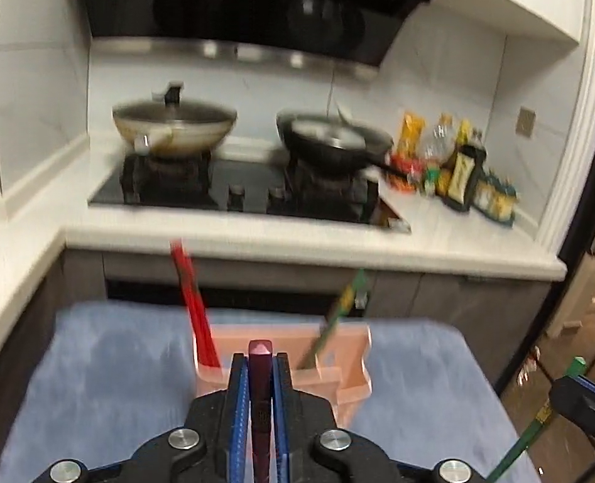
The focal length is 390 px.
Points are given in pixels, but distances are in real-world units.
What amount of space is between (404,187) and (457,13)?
691 millimetres

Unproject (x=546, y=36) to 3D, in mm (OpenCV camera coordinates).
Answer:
(840, -683, 952)

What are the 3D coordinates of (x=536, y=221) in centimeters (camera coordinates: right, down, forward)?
(78.2, -7.5, 109.0)

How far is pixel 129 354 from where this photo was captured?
1.604 ft

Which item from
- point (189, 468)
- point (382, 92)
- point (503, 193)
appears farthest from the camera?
point (382, 92)

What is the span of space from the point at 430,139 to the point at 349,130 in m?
0.41

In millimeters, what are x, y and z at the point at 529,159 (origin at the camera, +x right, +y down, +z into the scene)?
(794, -284, 1128)

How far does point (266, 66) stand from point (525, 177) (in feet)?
3.06

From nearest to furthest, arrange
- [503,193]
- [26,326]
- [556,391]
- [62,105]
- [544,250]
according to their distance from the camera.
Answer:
[556,391], [26,326], [62,105], [544,250], [503,193]

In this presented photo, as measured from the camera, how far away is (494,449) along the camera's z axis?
1.455 feet

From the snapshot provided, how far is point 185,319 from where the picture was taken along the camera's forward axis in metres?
0.58

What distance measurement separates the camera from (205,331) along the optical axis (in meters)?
0.35

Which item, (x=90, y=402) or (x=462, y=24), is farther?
(x=462, y=24)

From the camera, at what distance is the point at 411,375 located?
558mm

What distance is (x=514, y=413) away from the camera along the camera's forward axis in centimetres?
137.1

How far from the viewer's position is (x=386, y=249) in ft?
2.69

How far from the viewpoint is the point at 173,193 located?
0.86m

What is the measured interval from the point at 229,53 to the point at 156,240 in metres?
0.66

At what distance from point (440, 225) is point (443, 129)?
1.396 feet

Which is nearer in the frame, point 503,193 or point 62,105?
point 62,105

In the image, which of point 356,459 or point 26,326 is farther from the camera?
point 26,326

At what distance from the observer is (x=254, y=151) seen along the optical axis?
1.23 m

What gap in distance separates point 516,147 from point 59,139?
4.779 ft
